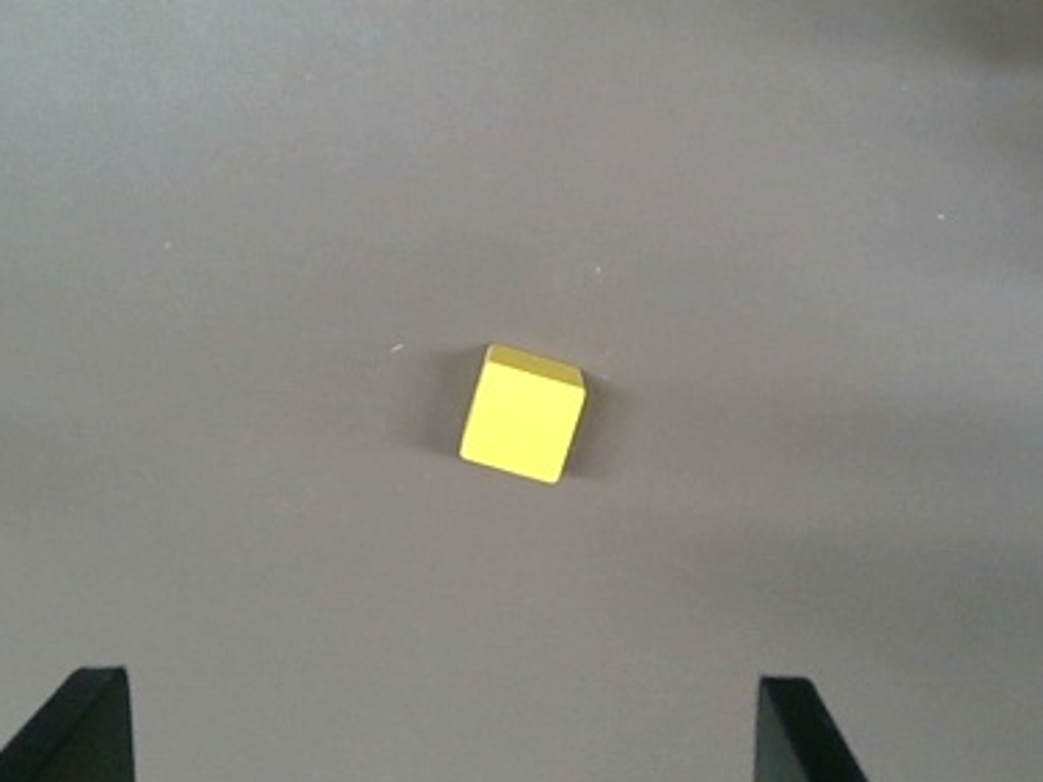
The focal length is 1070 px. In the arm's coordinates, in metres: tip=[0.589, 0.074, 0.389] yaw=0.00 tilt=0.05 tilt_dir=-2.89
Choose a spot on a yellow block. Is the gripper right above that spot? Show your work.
Yellow block: at (527, 406)
Where the gripper would land: (535, 332)
Error right in the image ≈ -0.002 m
Error up in the image ≈ -0.028 m
Image right, in the arm's axes = (cos(yaw), sin(yaw)) = (cos(0.00), sin(0.00)) = (1.000, 0.000)
Image up, in the arm's axes = (-sin(yaw), cos(yaw)) = (0.000, 1.000)
Move = error right × image right + error up × image up = -0.002 × (1.000, 0.000) + (-0.028) × (0.000, 1.000) = (-0.002, -0.028) m
Goal = tip + move = (0.589, 0.074) + (-0.002, -0.028) = (0.587, 0.046) m
Length of the move = √((-0.002)² + (-0.028)²) = 0.028 m
Lined up (within 0.02 m)? 0.028 ≥ 0.02, so no
